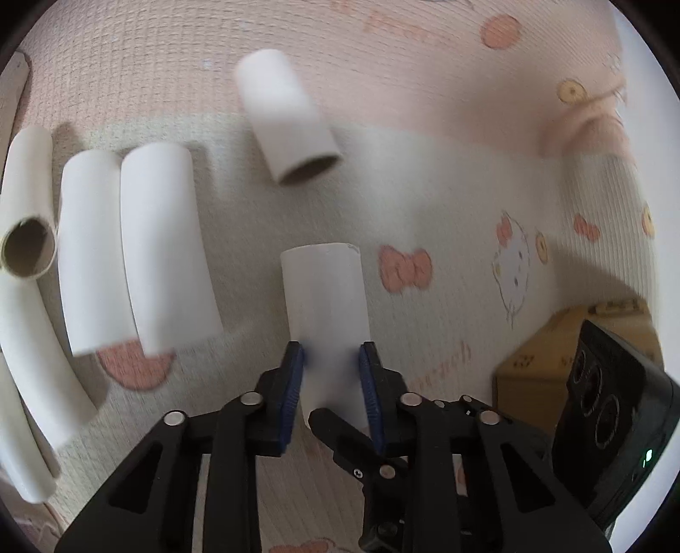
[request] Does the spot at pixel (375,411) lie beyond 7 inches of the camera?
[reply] No
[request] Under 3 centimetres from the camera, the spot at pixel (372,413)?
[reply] No
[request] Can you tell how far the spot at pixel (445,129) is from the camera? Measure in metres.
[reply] About 0.252 metres
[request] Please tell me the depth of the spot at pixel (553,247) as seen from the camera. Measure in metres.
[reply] About 0.351 metres
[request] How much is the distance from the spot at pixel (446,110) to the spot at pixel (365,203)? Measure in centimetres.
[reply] About 19.8 centimetres
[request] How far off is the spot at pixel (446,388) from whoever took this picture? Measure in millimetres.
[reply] About 201 millimetres
